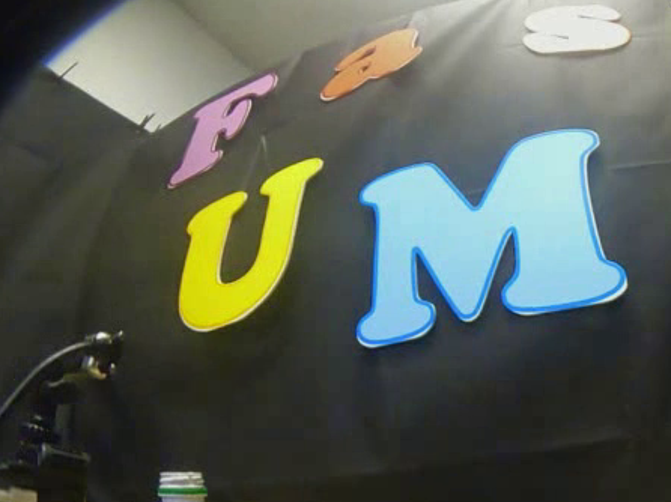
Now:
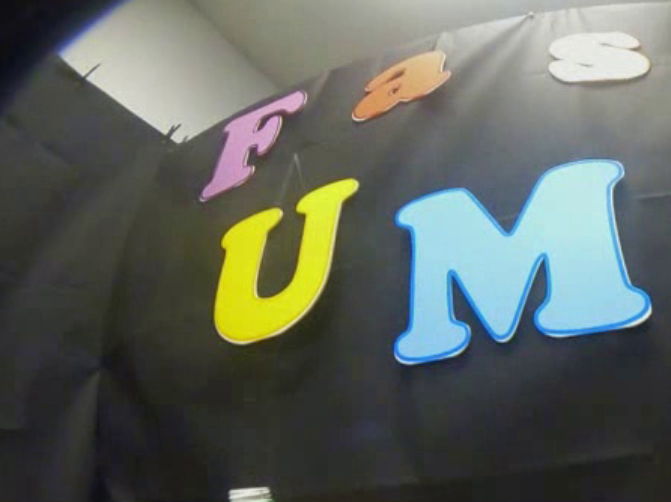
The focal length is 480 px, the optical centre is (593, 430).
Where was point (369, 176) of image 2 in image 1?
[334, 154]
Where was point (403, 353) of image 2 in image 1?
[367, 336]
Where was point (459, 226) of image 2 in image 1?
[425, 201]
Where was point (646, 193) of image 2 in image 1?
[622, 163]
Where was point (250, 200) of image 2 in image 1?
[216, 185]
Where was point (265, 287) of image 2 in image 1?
[228, 272]
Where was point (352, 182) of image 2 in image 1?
[317, 161]
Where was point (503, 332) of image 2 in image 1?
[469, 311]
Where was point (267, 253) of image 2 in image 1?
[230, 237]
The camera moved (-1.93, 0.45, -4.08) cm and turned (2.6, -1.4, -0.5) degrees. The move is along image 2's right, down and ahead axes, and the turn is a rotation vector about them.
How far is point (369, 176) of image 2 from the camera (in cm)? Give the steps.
In image 1: (334, 154)
Lens distortion: too large to triangulate
Estimated depth ≈ 66.3 cm
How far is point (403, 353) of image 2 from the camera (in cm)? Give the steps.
In image 1: (367, 336)
Lens distortion: too large to triangulate
Estimated depth ≈ 63.4 cm
